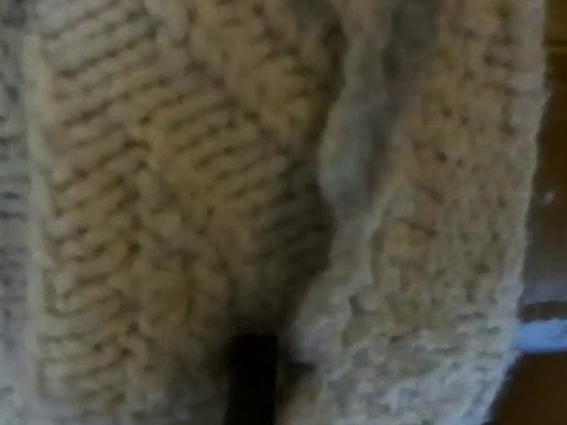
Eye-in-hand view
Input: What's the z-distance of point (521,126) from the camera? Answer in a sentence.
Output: From the viewpoint of this photo, point (521,126) is 0.154 meters away.
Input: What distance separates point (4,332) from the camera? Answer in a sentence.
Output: The z-distance from the camera to point (4,332) is 0.171 meters.
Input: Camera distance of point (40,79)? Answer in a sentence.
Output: The distance from the camera to point (40,79) is 0.149 meters.
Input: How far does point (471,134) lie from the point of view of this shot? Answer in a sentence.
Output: The image puts point (471,134) at a depth of 0.153 meters.
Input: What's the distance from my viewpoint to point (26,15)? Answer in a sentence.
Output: Point (26,15) appears at a camera distance of 0.156 meters.
